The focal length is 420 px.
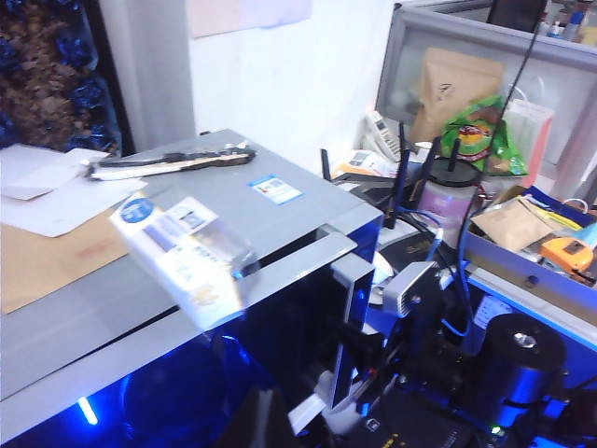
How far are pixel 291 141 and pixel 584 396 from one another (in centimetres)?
77.3

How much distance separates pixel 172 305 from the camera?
37.7 cm

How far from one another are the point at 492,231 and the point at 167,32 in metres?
0.703

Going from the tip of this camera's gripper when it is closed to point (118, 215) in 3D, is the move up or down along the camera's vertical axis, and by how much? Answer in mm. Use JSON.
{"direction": "up", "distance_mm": 47}

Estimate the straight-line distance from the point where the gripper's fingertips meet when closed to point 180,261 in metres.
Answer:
0.259

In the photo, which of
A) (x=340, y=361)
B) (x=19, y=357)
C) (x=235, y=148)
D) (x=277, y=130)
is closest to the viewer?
(x=19, y=357)

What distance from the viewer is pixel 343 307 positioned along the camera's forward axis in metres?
0.454

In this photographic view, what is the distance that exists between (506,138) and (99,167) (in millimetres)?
862

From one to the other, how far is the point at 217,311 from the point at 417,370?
20.8 cm

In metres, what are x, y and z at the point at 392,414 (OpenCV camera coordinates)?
(0.167, 0.371, 0.831)

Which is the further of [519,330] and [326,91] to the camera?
[326,91]

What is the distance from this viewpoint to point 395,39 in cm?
123.0

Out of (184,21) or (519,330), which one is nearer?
(519,330)

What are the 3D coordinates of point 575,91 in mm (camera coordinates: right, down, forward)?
(628, -312, 995)

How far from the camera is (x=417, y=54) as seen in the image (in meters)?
1.235

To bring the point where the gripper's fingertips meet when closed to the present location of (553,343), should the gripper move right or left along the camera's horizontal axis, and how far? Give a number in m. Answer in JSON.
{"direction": "right", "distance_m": 0.211}

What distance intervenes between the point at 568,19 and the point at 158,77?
1.802 metres

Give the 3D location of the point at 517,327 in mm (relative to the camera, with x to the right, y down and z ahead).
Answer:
(179, 87, 361)

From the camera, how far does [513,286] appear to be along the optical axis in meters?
0.829

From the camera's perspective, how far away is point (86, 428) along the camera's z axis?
307 mm

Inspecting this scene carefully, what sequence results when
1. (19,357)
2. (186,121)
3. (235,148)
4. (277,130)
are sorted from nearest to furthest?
(19,357), (235,148), (186,121), (277,130)

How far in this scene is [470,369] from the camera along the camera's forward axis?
0.395m

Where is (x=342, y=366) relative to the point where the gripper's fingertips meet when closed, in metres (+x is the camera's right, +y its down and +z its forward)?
(0.052, 0.129, 0.405)

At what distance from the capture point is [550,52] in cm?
99.1

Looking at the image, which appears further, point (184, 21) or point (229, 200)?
point (184, 21)

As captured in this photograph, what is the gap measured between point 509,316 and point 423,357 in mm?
89

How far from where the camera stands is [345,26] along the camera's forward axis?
3.124 ft
